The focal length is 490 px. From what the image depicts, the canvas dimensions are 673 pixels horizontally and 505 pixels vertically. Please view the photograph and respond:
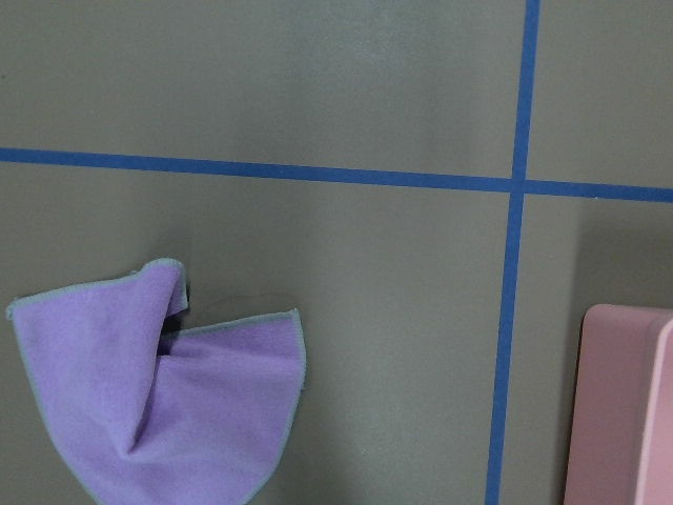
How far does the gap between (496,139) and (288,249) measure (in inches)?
6.56

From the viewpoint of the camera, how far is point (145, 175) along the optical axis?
0.349m

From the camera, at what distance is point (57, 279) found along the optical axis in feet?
1.157

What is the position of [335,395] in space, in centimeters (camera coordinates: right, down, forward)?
(-0.1, 10.5, 35.3)

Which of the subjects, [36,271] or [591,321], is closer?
[591,321]

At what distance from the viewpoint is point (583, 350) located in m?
0.338

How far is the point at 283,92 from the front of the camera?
0.345m

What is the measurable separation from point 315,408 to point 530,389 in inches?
6.11

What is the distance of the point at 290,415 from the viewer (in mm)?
347

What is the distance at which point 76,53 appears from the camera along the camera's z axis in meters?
0.346

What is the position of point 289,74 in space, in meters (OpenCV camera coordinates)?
(-0.034, -0.125, 0.344)

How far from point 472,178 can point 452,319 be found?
0.101 m

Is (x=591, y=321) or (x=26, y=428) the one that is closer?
(x=591, y=321)

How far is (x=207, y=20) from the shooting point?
0.344m

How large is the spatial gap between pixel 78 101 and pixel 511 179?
0.314 metres

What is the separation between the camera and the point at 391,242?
34.7cm

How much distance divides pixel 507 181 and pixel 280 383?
0.702 feet

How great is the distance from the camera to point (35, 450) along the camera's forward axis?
1.179 ft

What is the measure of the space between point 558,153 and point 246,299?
245mm

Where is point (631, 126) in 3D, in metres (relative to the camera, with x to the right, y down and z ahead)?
(0.206, -0.087, 0.341)
